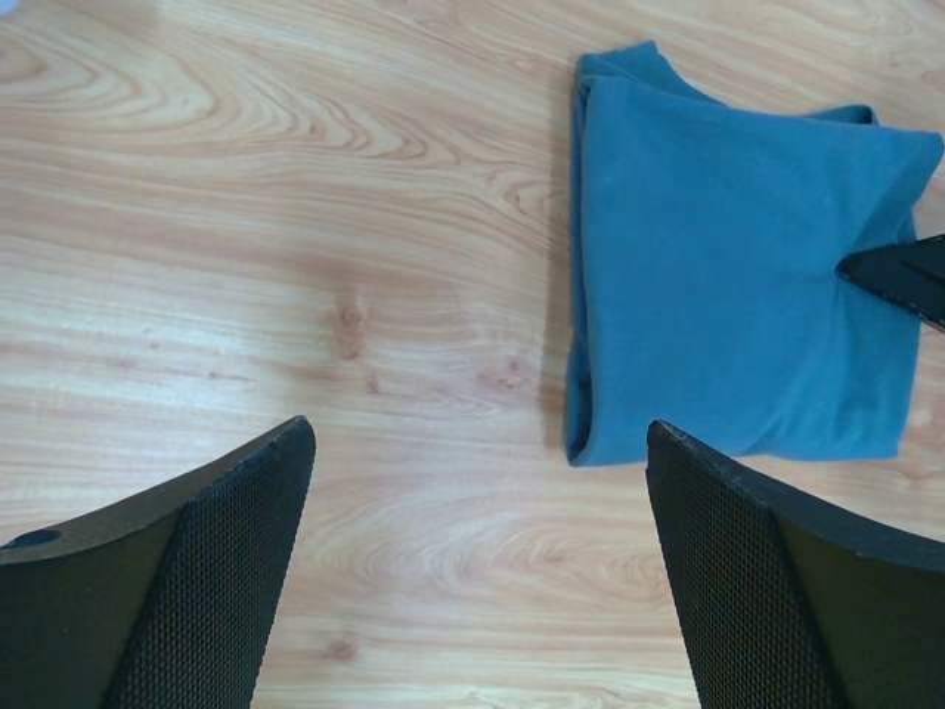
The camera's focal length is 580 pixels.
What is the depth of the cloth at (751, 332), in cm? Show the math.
Physical span ≈ 20.1 cm
Edge pixels: (748, 454), (757, 113)
Span in the image = √((757 − 748)² + (454 − 113)²) = 341 px
Depth = focal length × physical span / span in the image = 580 × 20.1 / 341 = 34.2 cm
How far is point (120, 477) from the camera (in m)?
0.264
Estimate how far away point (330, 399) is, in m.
0.292
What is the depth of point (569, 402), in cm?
33.1
